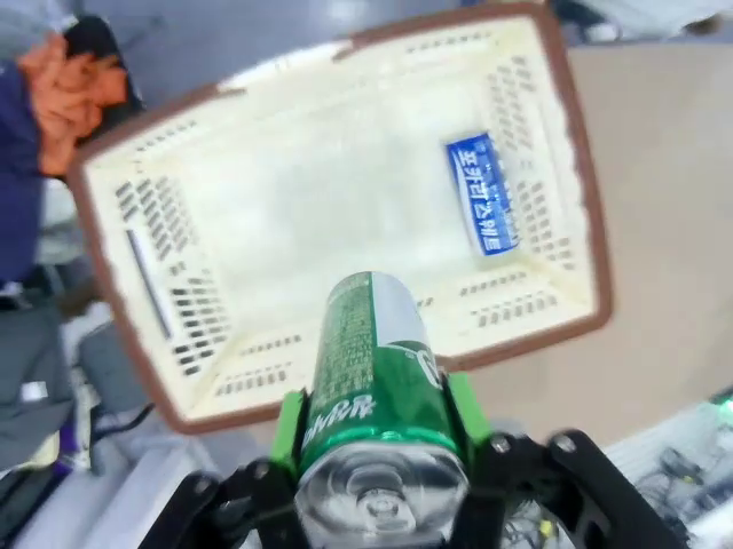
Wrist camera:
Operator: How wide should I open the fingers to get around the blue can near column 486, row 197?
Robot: approximately 5.4 centimeters
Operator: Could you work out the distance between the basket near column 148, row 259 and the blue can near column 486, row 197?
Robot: approximately 34.1 centimeters
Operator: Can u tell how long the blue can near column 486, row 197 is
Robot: approximately 12.9 centimeters
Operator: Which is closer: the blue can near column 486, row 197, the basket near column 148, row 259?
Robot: the basket
